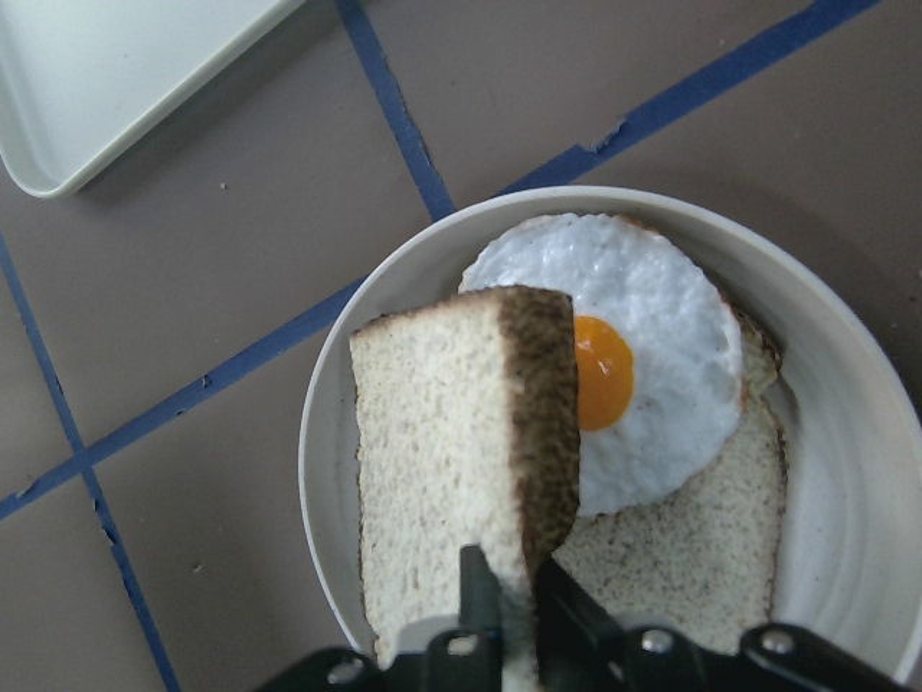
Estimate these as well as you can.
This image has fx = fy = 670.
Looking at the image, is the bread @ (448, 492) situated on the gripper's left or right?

left

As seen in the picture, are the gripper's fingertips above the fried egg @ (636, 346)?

no

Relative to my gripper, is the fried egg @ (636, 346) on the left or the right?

right

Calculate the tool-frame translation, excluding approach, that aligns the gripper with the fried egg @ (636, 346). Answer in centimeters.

3.6 to the right, 5.4 up

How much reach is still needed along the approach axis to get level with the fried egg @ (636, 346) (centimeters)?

3.4

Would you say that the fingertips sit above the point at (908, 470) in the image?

no

